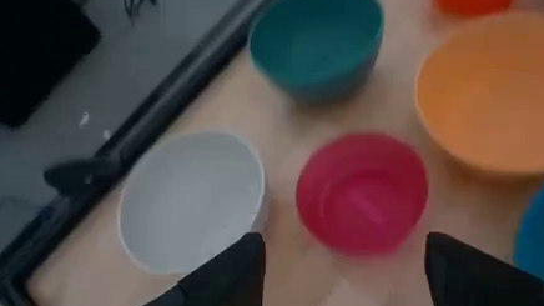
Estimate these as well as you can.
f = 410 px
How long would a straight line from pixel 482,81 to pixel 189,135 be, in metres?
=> Looks like 0.305 metres.
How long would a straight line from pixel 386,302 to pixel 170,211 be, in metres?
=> Looks like 0.240 metres.
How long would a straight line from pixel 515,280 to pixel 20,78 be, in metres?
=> Looks like 2.203 metres.
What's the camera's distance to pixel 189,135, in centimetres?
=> Estimated at 41.9 centimetres.
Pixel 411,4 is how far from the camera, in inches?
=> I'd say 19.9 inches.
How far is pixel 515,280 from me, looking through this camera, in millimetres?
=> The camera is 71 millimetres from pixel 515,280.
